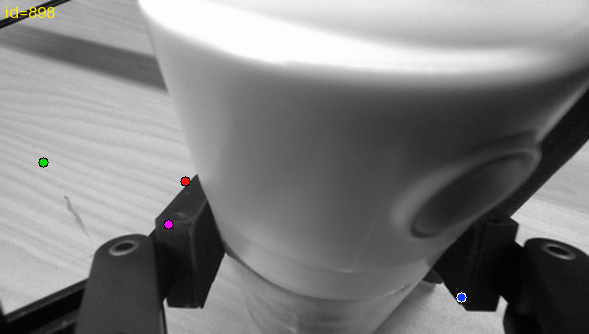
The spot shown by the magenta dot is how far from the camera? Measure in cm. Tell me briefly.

Roughly 6.9 cm from the viewpoint.

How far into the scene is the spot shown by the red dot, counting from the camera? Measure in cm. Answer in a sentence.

Its depth is about 17.3 cm.

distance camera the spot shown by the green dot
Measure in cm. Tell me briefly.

Somewhere near 18.4 cm.

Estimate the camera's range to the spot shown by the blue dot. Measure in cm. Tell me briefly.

Looks like 7.4 cm.

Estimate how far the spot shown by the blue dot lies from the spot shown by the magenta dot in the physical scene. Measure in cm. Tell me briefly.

About 7.3 cm apart.

